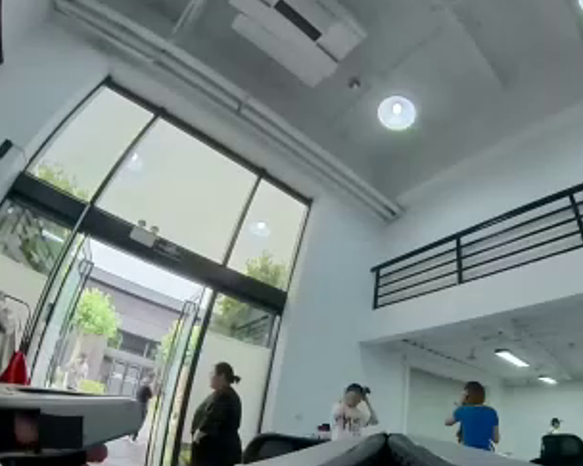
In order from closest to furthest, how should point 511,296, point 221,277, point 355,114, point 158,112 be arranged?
point 511,296 → point 221,277 → point 158,112 → point 355,114

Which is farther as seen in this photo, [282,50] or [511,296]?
[282,50]

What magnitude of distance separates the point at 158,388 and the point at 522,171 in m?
5.121

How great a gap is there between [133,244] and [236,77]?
2.778 metres

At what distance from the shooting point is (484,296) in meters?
2.433

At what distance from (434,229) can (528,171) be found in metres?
1.569

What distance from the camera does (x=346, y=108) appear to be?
16.134ft

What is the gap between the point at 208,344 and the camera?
324.2 cm

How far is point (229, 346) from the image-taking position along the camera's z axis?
3353 millimetres

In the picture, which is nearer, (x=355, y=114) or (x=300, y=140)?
(x=300, y=140)

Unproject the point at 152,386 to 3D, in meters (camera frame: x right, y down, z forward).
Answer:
(-1.621, 1.562, 2.949)

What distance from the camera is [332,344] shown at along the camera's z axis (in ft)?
11.979

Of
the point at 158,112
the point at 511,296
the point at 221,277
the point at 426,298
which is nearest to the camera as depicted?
the point at 511,296

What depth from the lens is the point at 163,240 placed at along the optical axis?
338.7cm

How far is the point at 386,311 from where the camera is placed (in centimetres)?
362.4

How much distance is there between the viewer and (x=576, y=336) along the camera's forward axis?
258.5 centimetres

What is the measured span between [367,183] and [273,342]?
9.193ft

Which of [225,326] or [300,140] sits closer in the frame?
[225,326]

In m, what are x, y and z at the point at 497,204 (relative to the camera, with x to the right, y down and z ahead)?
(2.576, -0.490, 3.117)

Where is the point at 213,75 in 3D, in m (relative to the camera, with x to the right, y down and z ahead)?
(-1.074, -2.023, 3.817)

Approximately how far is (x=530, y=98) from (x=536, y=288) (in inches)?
118.17

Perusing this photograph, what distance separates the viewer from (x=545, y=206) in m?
2.430

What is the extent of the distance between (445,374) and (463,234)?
3055 mm
